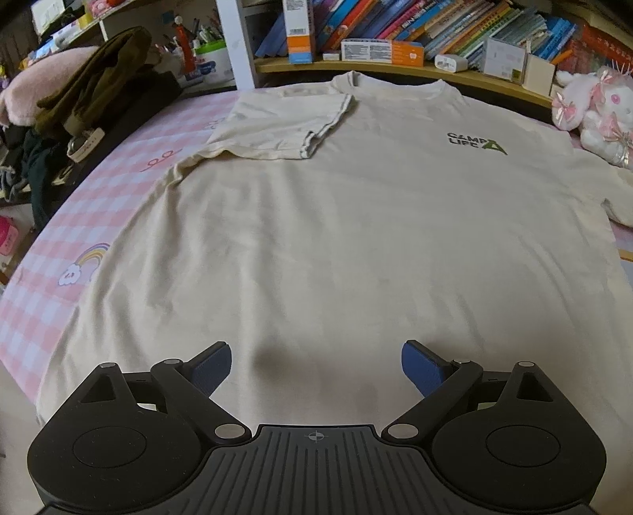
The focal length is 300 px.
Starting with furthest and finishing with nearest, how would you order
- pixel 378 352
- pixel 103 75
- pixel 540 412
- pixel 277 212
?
1. pixel 103 75
2. pixel 277 212
3. pixel 378 352
4. pixel 540 412

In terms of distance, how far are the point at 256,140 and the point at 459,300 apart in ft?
0.857

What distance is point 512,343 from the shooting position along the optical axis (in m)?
0.156

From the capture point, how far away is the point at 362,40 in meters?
0.402

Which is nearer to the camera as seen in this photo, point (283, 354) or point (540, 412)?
point (540, 412)

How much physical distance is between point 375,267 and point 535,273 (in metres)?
0.131

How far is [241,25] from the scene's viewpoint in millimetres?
371

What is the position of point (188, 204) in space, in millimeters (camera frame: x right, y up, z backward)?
(-124, 66, -263)

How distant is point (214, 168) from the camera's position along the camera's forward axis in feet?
0.973

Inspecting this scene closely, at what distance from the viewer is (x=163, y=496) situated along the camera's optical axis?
0.036m

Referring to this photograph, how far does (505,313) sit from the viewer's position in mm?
170

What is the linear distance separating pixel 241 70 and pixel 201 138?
212mm

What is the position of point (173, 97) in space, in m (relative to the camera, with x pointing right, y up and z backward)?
(-0.322, 0.392, -0.520)

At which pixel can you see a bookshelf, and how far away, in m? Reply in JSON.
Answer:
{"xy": [395, 36], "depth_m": 0.399}

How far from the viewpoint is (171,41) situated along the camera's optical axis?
1.821 ft

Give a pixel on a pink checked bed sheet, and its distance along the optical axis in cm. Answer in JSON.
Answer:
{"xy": [79, 237], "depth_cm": 26.9}

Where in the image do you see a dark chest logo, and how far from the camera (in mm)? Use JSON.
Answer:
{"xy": [476, 144], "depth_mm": 296}

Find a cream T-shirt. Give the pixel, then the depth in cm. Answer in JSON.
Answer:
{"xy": [336, 237], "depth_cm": 22.1}

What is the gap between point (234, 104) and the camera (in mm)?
394

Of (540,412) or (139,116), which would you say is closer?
(540,412)

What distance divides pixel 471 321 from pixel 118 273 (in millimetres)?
277
